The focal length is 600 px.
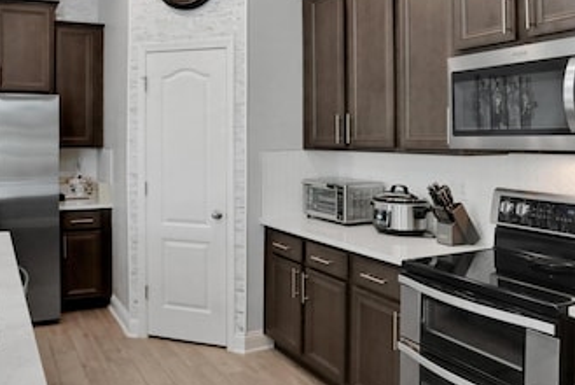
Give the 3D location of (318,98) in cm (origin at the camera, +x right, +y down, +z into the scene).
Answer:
(20, -63, 398)

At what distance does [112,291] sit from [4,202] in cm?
114

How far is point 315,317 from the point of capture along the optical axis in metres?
3.58

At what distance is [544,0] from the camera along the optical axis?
7.49 feet

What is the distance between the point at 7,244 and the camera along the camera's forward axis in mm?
2866

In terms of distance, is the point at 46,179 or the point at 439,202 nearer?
the point at 439,202

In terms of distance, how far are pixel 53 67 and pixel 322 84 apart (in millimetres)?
2272

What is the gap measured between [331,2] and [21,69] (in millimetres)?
2546

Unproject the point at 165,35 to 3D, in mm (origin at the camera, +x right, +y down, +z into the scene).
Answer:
(-860, -1096, 4065)

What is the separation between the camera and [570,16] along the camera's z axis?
7.21ft

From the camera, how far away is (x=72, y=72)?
494 cm

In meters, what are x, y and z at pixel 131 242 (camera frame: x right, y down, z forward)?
(-1.12, 0.35, 4.31)

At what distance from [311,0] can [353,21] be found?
52 centimetres

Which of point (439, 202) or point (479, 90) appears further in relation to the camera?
point (439, 202)

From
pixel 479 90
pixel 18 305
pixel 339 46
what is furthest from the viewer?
pixel 339 46

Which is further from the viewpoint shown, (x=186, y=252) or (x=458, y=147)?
(x=186, y=252)

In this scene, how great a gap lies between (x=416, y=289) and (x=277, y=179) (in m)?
1.65

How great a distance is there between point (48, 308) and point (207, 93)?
2.10 meters

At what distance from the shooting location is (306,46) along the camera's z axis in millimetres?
4050

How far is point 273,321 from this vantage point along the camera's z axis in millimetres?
4043

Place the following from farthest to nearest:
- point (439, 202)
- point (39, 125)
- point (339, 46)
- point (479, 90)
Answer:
point (39, 125) > point (339, 46) > point (439, 202) > point (479, 90)

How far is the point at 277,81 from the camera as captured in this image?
4020 mm

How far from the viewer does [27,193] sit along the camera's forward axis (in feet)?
14.7
